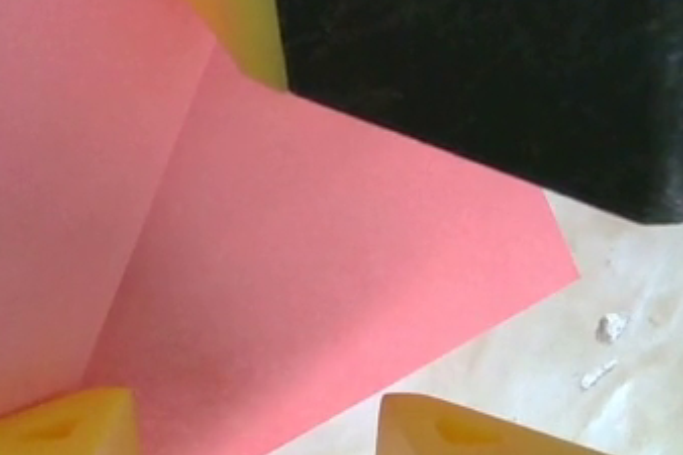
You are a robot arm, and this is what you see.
lateral move to align with the paper at [23, 51] ... 0.029 metres left
the paper at [23, 51] up/down from approach axis (gripper frame) ... 0.039 metres up
the paper at [23, 51] distance to camera ... 0.098 metres
